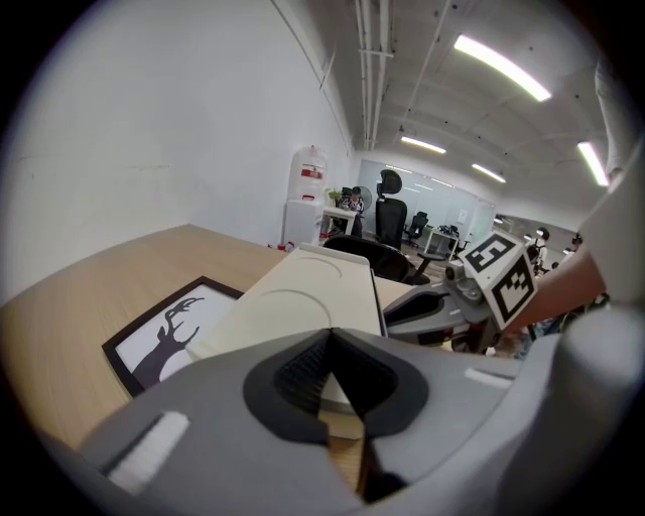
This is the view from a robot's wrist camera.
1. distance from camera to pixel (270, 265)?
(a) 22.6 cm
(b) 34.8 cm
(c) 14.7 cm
b
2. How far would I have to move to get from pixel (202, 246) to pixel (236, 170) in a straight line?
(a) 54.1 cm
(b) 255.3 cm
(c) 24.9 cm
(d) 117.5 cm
a
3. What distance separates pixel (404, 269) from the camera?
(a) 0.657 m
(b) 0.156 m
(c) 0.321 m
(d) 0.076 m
a
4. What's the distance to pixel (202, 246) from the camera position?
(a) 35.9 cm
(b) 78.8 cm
a
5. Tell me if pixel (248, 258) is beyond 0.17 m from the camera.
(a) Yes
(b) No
a
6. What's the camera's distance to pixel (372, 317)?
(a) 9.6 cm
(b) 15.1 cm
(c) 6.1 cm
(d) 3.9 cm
b
